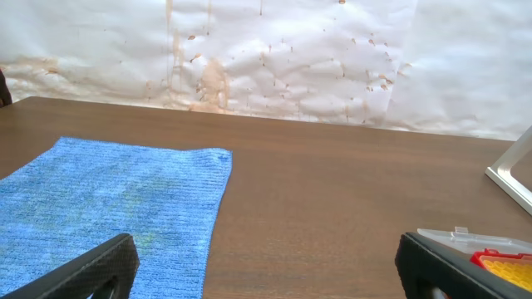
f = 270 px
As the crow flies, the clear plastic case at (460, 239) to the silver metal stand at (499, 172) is 9 in.
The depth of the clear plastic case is 13 in.
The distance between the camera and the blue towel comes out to 14 in.
